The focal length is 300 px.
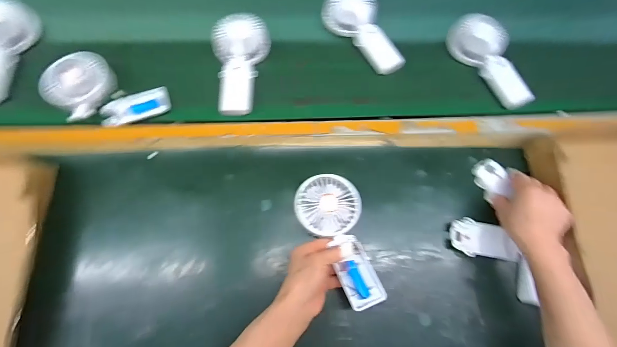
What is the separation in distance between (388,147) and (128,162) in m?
0.403

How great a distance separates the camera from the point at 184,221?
43.4cm

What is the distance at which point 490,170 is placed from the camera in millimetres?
474

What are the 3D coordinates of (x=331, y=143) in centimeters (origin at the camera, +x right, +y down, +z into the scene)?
(3.8, -5.0, 48.8)

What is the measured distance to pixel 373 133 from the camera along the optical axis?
48.6 cm

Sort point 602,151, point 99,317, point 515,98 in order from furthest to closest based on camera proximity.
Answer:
1. point 602,151
2. point 515,98
3. point 99,317

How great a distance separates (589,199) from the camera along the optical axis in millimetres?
708

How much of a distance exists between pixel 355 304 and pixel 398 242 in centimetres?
12.3

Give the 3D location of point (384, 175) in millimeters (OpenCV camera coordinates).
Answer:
(121, 3, 473)

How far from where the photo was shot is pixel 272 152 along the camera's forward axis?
1.537 feet

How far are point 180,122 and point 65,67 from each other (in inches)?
7.66

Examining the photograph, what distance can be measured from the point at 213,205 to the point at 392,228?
273 millimetres

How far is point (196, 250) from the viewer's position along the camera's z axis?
0.426 m

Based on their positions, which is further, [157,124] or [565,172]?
[565,172]

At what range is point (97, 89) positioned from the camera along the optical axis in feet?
1.524

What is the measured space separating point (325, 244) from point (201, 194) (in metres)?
0.199

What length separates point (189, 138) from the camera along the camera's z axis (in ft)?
1.562

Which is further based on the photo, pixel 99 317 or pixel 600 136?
pixel 600 136

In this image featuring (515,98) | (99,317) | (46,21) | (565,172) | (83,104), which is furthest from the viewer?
(565,172)

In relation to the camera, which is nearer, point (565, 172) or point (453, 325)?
point (453, 325)

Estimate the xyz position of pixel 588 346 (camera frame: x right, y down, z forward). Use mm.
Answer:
(309, 190, 326)

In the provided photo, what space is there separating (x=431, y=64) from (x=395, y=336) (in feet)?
1.484

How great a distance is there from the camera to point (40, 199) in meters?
0.395
